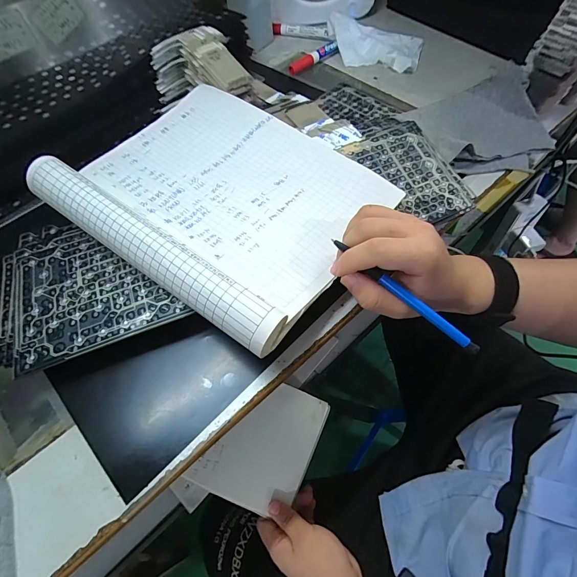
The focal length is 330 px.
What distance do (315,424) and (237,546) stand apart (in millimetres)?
216

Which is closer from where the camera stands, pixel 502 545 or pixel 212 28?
pixel 502 545

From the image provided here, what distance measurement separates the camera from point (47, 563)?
22.3cm

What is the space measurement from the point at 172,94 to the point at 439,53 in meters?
0.45

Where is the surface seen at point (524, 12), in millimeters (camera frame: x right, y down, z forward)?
(329, -386, 463)

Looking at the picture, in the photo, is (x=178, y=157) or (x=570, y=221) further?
(x=570, y=221)

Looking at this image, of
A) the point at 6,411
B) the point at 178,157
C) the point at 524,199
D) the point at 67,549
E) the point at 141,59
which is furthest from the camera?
the point at 524,199

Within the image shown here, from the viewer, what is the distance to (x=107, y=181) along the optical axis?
1.133ft

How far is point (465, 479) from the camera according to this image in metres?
0.36

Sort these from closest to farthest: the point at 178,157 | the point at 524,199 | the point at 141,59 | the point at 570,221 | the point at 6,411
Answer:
1. the point at 6,411
2. the point at 178,157
3. the point at 141,59
4. the point at 524,199
5. the point at 570,221

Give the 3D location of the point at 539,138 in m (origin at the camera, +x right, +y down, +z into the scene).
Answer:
(0.317, -0.189, 0.418)

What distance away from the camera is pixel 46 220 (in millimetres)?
372

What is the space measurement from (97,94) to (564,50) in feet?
1.82

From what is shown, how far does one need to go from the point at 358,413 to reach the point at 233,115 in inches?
37.21

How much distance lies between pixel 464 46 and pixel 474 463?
0.63 metres

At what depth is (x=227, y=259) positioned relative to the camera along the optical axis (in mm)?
288

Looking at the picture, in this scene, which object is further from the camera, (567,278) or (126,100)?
(126,100)

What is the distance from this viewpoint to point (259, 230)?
307 millimetres

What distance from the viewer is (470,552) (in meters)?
0.32

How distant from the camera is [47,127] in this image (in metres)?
0.40

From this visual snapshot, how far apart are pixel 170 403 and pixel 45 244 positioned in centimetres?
20.7

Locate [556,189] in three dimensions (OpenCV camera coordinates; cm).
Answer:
(60.9, -22.5, 75.3)

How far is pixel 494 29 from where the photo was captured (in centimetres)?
50.9
